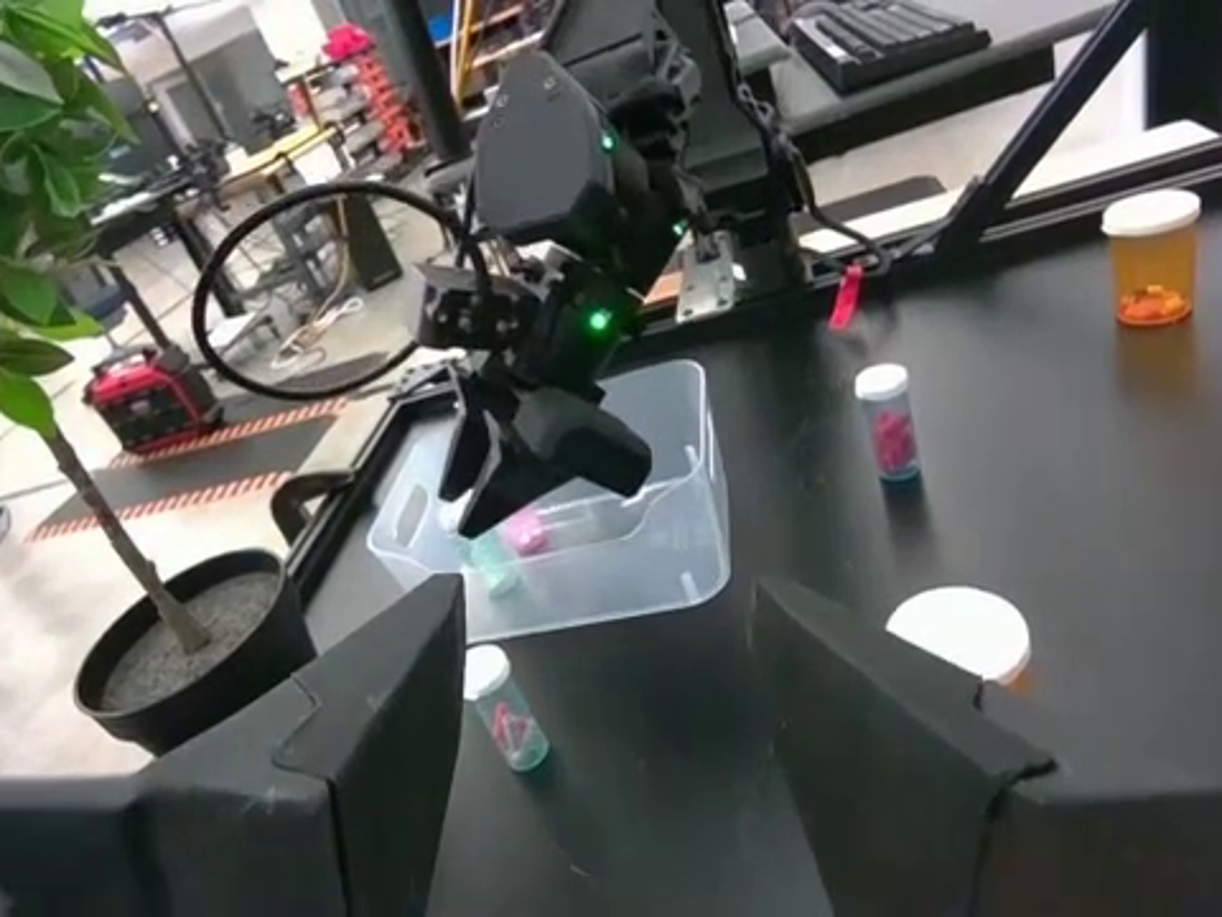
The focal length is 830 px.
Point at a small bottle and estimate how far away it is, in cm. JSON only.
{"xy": [882, 380], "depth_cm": 43.7}
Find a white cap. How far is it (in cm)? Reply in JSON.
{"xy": [1159, 212], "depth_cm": 46.3}
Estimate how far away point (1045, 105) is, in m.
0.571
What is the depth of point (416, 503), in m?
0.519
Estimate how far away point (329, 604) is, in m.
0.582
